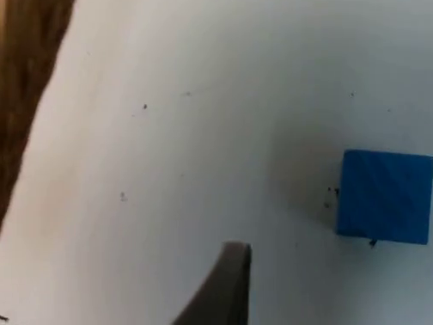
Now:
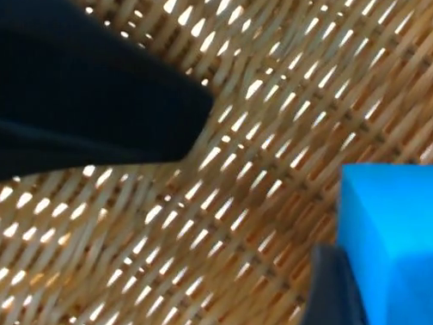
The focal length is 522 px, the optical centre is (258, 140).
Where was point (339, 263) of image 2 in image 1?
on the gripper
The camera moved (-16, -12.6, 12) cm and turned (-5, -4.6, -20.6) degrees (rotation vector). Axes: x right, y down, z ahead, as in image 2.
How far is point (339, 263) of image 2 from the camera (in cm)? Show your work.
Match in image 1: it moves with the camera, so can't triangulate
Depth ≈ 10.5 cm
